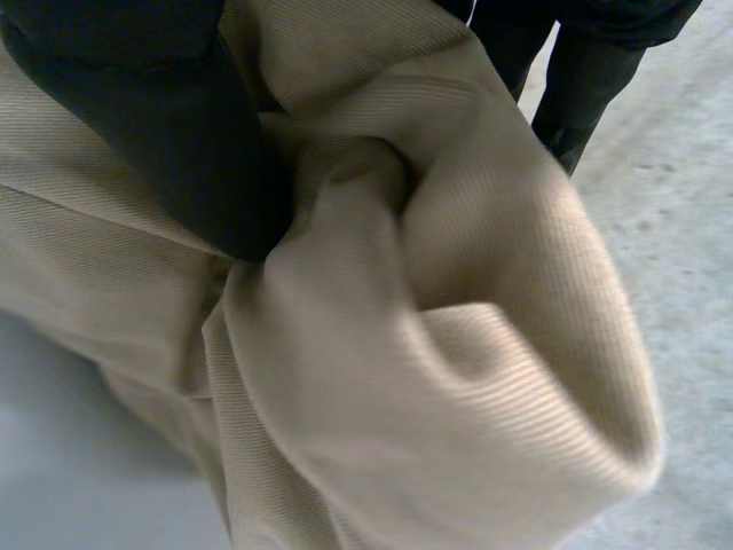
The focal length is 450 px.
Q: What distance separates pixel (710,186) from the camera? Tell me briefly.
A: 53.7cm.
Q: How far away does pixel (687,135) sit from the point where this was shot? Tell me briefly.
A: It's roughly 55.5cm from the lens.
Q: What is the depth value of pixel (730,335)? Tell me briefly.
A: Depth: 50.4cm.
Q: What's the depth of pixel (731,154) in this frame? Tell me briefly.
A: 53.5cm or so.
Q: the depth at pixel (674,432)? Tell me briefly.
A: Approximately 50.6cm.
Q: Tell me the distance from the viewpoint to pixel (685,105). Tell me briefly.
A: I'd say 56.2cm.
